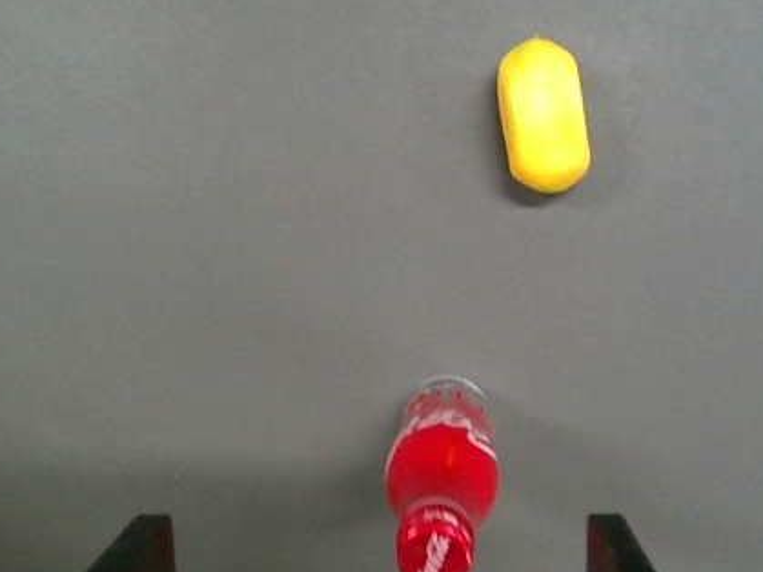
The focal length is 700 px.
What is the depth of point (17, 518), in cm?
44.7
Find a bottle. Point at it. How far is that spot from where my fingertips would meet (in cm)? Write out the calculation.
Where the fingertips would meet: at (373, 527), depth ≈ 15.5 cm
Bottle: at (441, 459), depth ≈ 29.5 cm
Ahead = object depth − fingertip depth = 29.5 − 15.5 = 14.0 cm
Right of the fingertips ≈ 2.0 cm
Down from the fingertips ≈ 1.9 cm
Straight-line distance = √(ahead² + right² + down²) = √(14.0² + 2.0² + 1.9²) = 14.3 cm
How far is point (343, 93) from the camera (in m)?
0.416
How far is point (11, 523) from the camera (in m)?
0.448
